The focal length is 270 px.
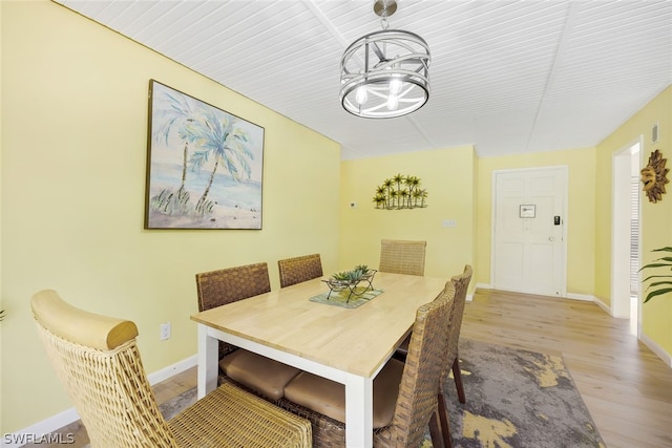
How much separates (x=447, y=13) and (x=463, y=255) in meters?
3.20

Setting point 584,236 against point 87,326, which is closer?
point 87,326

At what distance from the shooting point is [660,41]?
69.4 inches

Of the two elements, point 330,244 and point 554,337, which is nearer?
point 554,337

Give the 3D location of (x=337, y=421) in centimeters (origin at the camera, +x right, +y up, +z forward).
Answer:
(1, -75, 104)

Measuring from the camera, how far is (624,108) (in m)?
2.79

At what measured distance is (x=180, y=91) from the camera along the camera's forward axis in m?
2.09

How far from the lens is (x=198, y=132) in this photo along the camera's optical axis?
2201mm

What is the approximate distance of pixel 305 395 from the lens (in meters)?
1.13

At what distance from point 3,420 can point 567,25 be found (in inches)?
149

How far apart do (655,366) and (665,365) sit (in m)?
0.09

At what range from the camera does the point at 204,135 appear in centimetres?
224

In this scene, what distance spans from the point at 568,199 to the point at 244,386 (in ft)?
17.1

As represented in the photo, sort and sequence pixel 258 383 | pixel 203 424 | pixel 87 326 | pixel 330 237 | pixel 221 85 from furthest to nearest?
pixel 330 237 → pixel 221 85 → pixel 258 383 → pixel 203 424 → pixel 87 326

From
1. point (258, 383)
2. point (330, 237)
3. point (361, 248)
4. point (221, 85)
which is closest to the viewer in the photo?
point (258, 383)

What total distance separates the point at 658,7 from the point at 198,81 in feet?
9.75

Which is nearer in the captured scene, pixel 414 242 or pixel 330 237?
pixel 414 242

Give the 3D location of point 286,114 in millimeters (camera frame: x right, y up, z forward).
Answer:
(-558, 1221, 3070)

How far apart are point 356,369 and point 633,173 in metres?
5.41

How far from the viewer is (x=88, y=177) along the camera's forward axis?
167 centimetres

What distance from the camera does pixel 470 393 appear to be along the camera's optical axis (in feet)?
6.22

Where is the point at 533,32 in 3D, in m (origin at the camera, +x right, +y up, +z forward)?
(1.23, 1.19, 1.70)

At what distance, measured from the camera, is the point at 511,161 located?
15.3 feet
